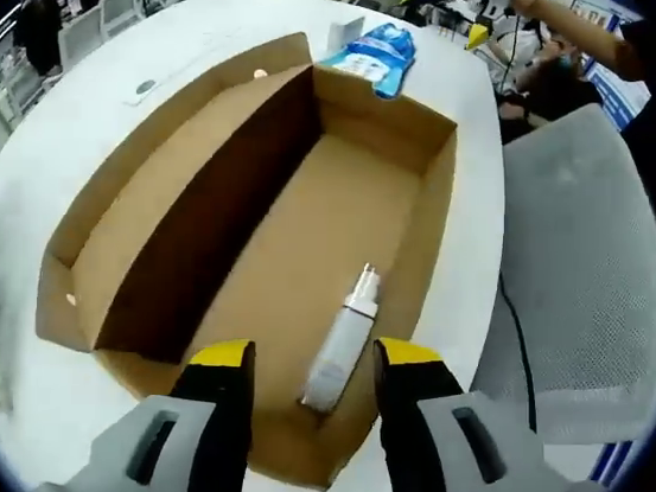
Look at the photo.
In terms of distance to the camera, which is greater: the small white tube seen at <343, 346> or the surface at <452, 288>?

The surface at <452, 288>.

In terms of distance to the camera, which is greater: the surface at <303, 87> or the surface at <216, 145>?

The surface at <303, 87>.

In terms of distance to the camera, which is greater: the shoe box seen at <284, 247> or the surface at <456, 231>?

The surface at <456, 231>.

